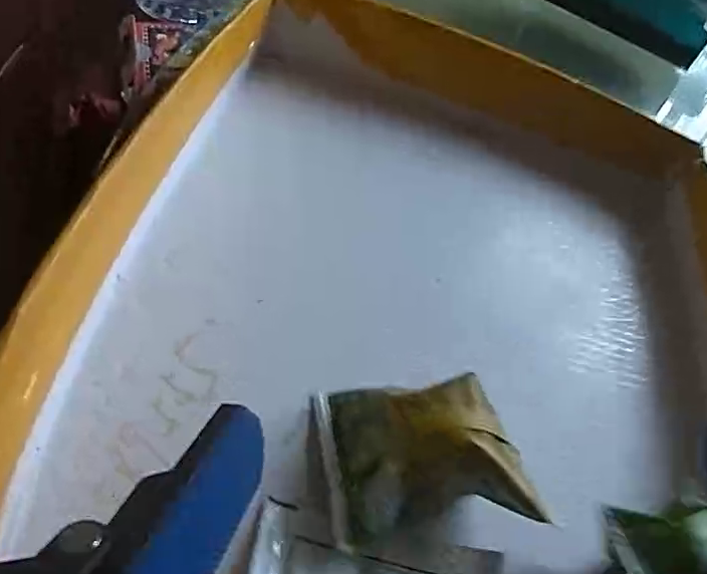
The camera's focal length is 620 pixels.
the point at x=275, y=155 distance to camera = 23 centimetres
shallow yellow-walled box position in the image = x=509, y=68
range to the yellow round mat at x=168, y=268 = not visible
the olive-green packet at x=419, y=450 depth value = 15 centimetres
